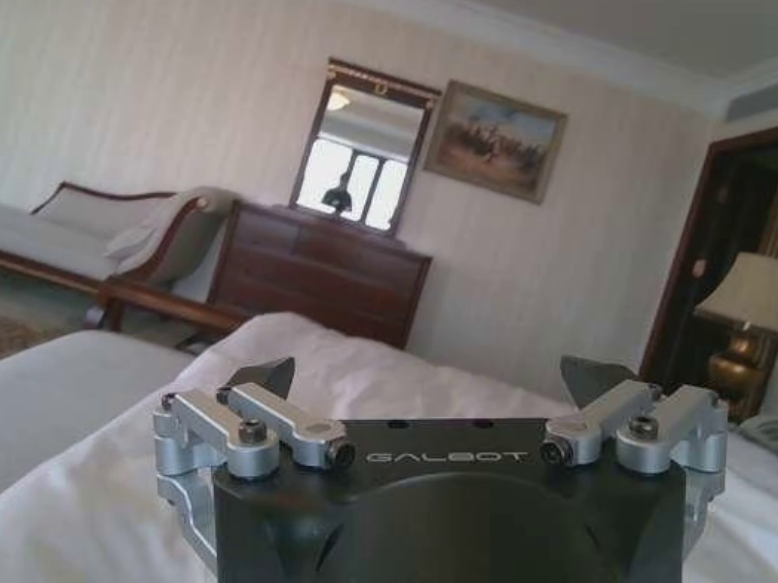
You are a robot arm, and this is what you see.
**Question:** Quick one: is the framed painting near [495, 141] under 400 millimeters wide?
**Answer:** no

